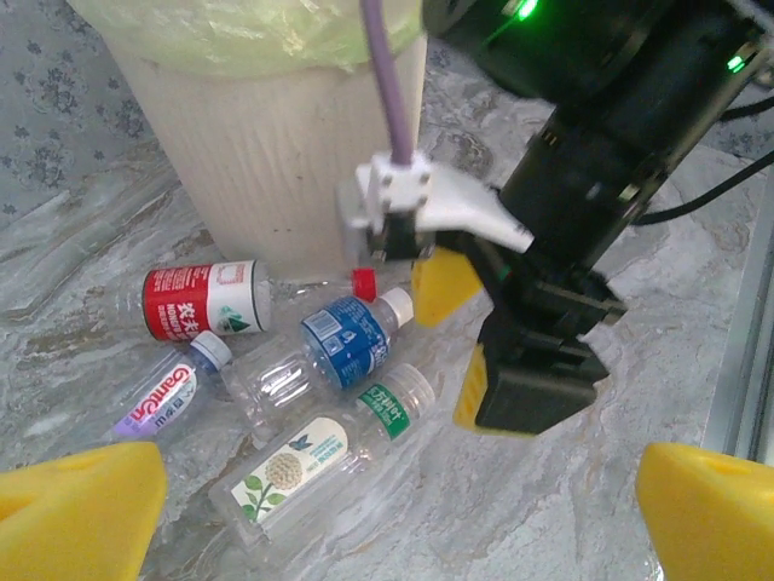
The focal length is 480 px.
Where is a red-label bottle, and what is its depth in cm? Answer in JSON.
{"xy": [200, 299], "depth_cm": 38.5}
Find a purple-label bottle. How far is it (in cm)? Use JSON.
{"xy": [163, 400], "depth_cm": 34.0}
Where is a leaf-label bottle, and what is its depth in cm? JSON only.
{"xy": [321, 448], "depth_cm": 30.7}
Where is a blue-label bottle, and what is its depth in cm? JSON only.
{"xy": [345, 346], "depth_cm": 35.5}
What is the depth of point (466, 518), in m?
0.332
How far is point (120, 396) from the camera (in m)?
0.396
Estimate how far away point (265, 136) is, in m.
0.318
